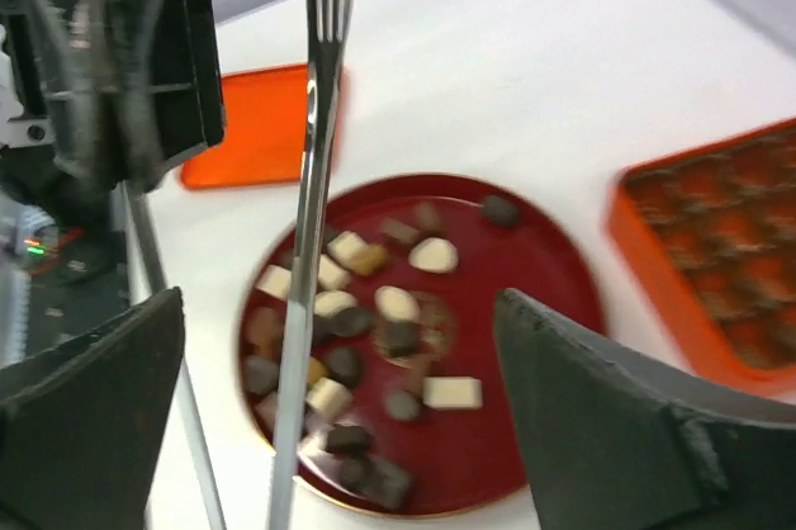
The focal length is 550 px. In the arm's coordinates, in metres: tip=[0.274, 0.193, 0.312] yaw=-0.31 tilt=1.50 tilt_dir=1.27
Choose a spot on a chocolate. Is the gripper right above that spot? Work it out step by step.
Chocolate: pixel (344, 365)
Going straight down, the gripper lands at: (421, 498)
Gap right in the image ≈ -0.053 m
Gap up in the image ≈ 0.099 m
Image right, in the arm's axes = (cos(yaw), sin(yaw)) = (cos(-0.31), sin(-0.31)) = (0.952, -0.305)
Image up, in the arm's axes = (-sin(yaw), cos(yaw)) = (0.305, 0.952)
Move = gap right × image right + gap up × image up = -0.053 × (0.952, -0.305) + 0.099 × (0.305, 0.952) = (-0.020, 0.110) m
Target = tip + move = (0.274, 0.193) + (-0.020, 0.110) = (0.254, 0.303) m
Distance to move = √((-0.020)² + 0.110²) = 0.112 m
Lined up (within 0.02 m)? 0.112 ≥ 0.02, so no
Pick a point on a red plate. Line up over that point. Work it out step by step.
Red plate: pixel (455, 448)
Going straight down, the gripper lands at: (421, 498)
Gap right in the image ≈ 0.028 m
Gap up in the image ≈ 0.033 m
Image right, in the arm's axes = (cos(yaw), sin(yaw)) = (cos(-0.31), sin(-0.31)) = (0.952, -0.305)
Image up, in the arm's axes = (-sin(yaw), cos(yaw)) = (0.305, 0.952)
Move = gap right × image right + gap up × image up = 0.028 × (0.952, -0.305) + 0.033 × (0.305, 0.952) = (0.037, 0.023) m
Target = tip + move = (0.274, 0.193) + (0.037, 0.023) = (0.311, 0.216) m
Distance to move = √(0.037² + 0.023²) = 0.044 m
Lined up to begin with (within 0.02 m)? 0.044 ≥ 0.02, so no
